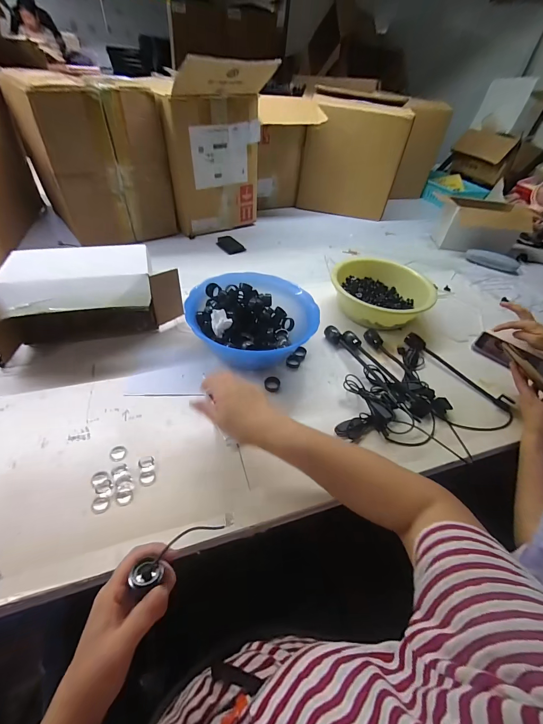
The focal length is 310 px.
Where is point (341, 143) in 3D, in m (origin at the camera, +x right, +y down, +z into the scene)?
(0.260, -0.808, 1.133)

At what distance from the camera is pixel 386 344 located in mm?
675

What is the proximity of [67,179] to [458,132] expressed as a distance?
1.881 meters

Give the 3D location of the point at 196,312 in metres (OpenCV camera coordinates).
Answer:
(-0.138, -0.090, 0.564)

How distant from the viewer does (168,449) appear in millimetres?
455

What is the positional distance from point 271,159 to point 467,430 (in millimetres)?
1075

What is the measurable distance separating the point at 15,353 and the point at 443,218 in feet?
4.197

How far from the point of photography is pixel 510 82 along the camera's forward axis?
138.0cm

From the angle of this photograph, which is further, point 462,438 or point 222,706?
point 462,438

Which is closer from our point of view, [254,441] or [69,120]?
[254,441]

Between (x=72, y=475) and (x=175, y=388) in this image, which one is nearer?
(x=72, y=475)

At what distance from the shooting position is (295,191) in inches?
47.25

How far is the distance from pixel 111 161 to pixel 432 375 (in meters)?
0.906

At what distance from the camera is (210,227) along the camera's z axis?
0.982m

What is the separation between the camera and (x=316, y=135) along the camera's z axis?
1.132 meters

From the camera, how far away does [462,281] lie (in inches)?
36.32

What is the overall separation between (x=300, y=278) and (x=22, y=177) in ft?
2.964

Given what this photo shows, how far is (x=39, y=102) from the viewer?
2.053 ft

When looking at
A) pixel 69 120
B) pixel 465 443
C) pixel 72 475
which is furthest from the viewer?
pixel 69 120

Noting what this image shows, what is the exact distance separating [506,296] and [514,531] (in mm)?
678

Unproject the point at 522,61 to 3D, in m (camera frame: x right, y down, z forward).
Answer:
(1.223, -1.466, 1.494)

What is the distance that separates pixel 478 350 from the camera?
66.6 centimetres

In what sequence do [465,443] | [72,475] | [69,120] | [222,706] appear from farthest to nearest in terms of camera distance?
[69,120] > [465,443] > [72,475] > [222,706]
